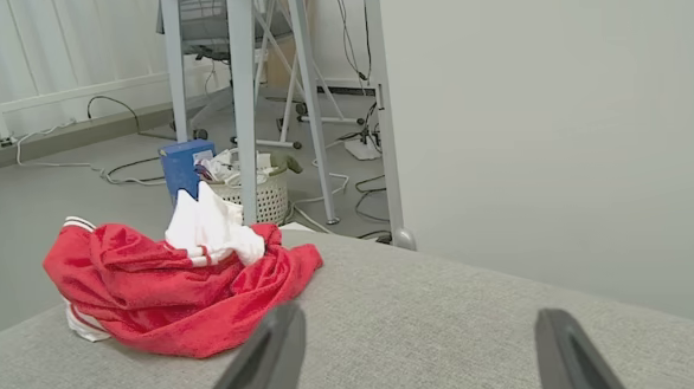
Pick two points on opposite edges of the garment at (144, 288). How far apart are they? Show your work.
Physical size ≈ 17.0 cm
Edges: (56, 286), (299, 292)
Size in the image = √((299 - 56)² + (292 - 286)²) = 243 px
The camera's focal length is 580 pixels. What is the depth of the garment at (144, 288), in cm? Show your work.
Depth = focal length · physical size / size in the image = 580 · 17.0 / 243 = 40.6 cm
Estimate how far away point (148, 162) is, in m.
2.68
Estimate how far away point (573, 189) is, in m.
0.64
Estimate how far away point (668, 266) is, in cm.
60.0
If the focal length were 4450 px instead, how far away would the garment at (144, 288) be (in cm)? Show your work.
Depth = focal length · physical size / size in the image = 4450 · 17.0 / 243 = 311.3 cm
